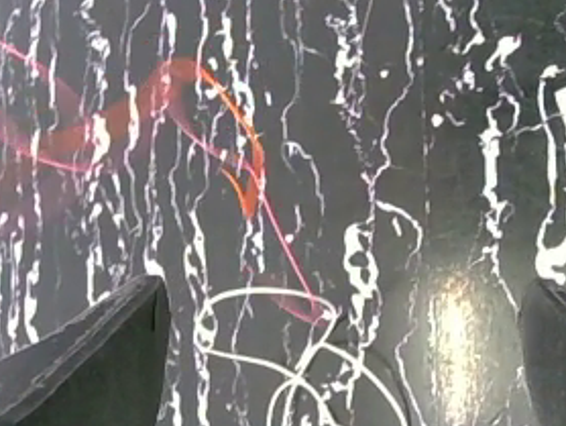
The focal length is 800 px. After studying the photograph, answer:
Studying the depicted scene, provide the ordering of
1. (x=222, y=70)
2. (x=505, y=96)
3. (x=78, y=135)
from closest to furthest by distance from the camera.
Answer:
(x=505, y=96) → (x=222, y=70) → (x=78, y=135)

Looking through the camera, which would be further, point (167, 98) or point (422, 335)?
point (167, 98)

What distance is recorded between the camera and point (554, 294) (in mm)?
123

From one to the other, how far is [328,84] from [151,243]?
22.2 centimetres

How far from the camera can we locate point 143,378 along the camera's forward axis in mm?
132

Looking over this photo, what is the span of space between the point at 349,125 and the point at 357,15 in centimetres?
6.6

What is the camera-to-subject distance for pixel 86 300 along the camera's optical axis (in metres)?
0.714

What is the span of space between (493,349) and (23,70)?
593 mm

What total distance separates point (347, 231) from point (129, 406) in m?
0.363

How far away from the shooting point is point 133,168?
66.0cm

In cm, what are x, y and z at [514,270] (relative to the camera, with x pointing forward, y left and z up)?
(39.4, -11.6, -2.9)

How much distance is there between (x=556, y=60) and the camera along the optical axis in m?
0.377

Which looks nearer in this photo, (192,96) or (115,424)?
(115,424)

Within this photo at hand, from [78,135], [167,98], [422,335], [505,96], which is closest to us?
[505,96]

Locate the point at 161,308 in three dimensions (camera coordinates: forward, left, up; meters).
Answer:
(0.144, 0.021, -0.017)

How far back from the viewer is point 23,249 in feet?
2.655

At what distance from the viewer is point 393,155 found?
0.453 meters

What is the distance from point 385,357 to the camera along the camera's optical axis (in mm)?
457

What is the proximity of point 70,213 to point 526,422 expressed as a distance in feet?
1.574

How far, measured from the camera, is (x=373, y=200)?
1.527 ft

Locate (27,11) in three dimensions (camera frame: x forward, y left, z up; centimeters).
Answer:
(81.2, 25.4, 20.2)

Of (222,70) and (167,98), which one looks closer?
(222,70)

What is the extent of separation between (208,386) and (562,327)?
0.488 m
